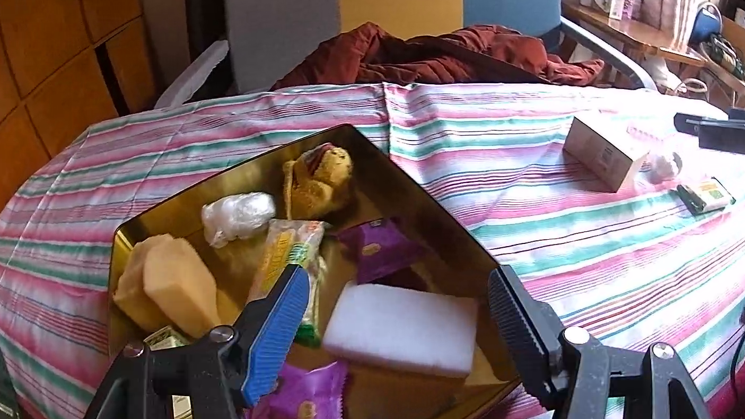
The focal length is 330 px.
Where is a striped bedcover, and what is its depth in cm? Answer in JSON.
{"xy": [627, 266], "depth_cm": 24.6}
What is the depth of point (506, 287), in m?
0.097
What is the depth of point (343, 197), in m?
0.296
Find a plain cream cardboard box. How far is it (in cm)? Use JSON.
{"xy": [604, 147], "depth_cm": 32.6}
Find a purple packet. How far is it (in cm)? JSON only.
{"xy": [379, 250], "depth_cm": 23.5}
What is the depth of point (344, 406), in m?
0.176
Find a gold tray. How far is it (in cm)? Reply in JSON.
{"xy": [400, 417], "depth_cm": 17.1}
